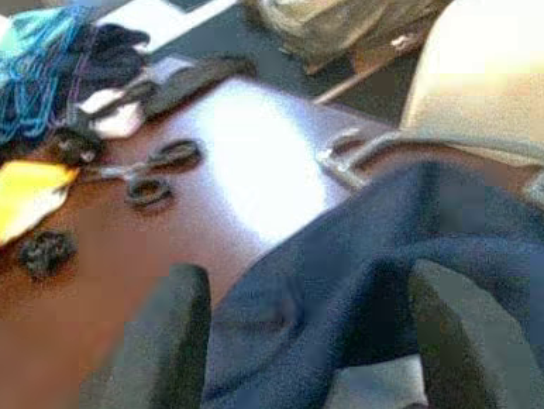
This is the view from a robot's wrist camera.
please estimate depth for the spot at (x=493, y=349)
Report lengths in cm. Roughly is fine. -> 8
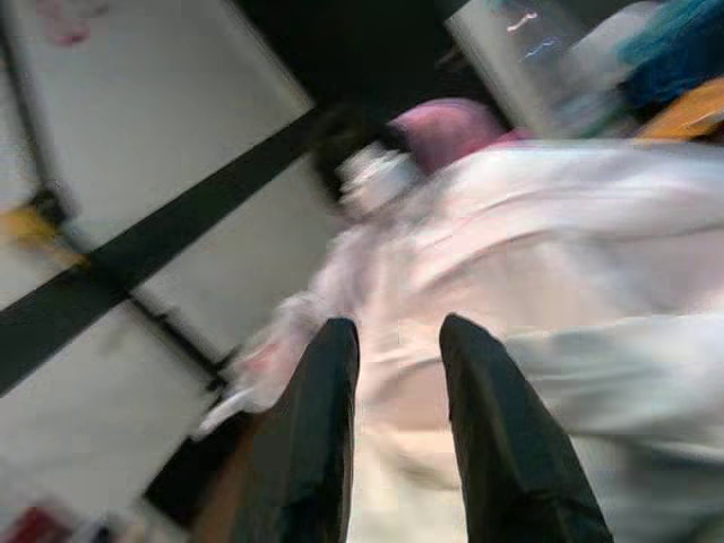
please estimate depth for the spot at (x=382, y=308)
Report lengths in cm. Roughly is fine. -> 22
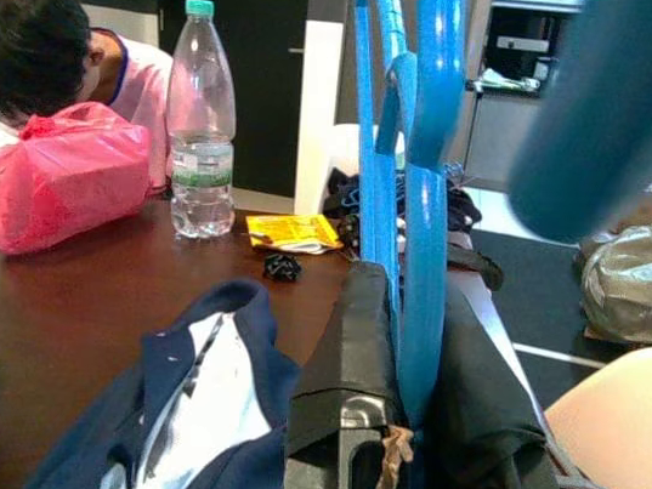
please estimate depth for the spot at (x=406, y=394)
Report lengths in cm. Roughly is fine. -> 7
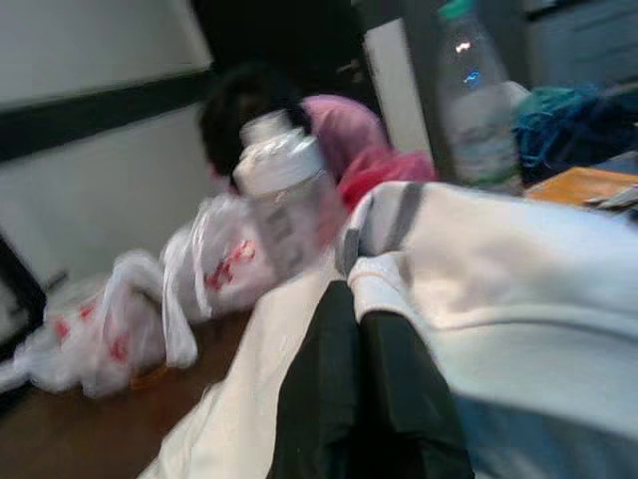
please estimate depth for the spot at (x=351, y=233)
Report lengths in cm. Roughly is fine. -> 12
